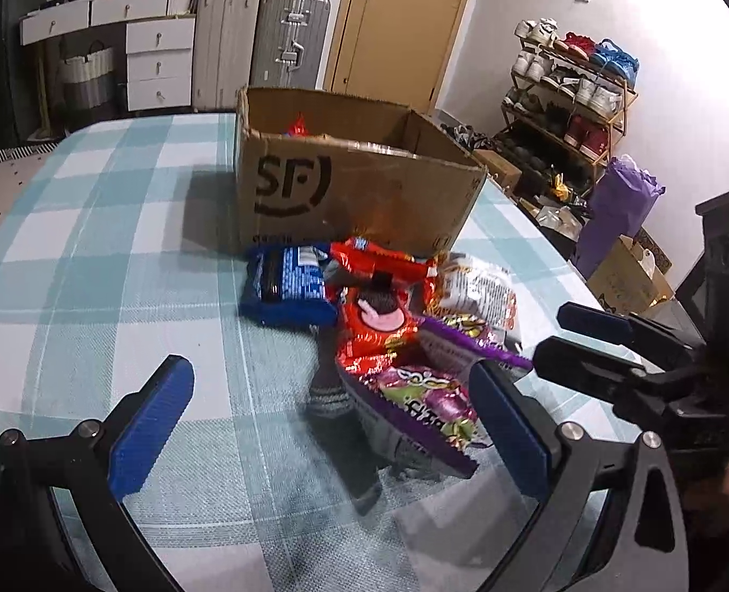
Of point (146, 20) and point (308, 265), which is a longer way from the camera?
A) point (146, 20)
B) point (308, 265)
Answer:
A
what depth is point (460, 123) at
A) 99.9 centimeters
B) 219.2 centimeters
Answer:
B
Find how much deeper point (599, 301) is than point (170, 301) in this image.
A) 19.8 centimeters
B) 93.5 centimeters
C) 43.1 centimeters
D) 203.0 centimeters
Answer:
B
